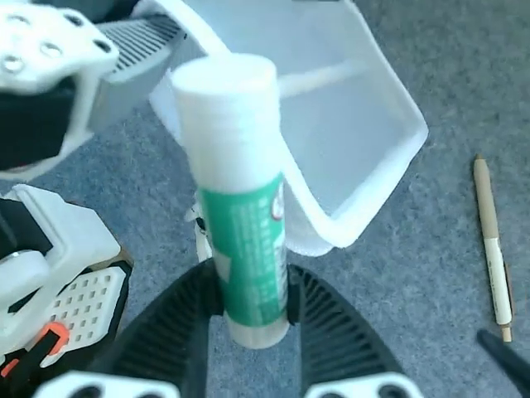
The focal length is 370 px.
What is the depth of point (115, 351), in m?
0.083
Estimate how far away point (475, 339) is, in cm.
28.6
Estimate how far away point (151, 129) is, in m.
0.316
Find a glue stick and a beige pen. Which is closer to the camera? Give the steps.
Glue stick: at (227, 93), depth ≈ 7.6 cm
Beige pen: at (484, 195), depth ≈ 29.3 cm
Comparison: 7.6 < 29.3
Answer: glue stick
